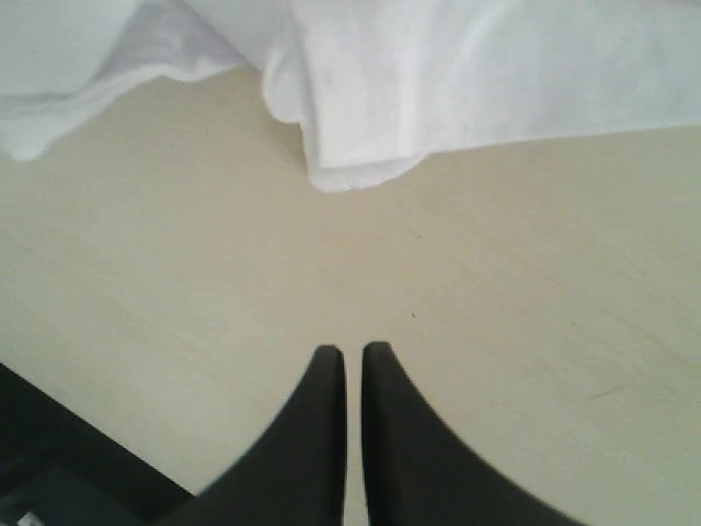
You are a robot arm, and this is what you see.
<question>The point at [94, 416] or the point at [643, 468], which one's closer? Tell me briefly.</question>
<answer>Closer: the point at [643, 468]</answer>
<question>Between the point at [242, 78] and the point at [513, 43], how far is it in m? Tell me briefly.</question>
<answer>About 0.094 m apart.</answer>
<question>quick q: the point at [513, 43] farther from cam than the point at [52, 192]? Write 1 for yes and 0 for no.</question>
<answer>0</answer>
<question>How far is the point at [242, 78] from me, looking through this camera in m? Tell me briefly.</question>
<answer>Around 0.197 m.</answer>
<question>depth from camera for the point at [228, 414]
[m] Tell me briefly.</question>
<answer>Roughly 0.265 m.</answer>
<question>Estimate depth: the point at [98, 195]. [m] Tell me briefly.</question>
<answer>I'd estimate 0.233 m.</answer>
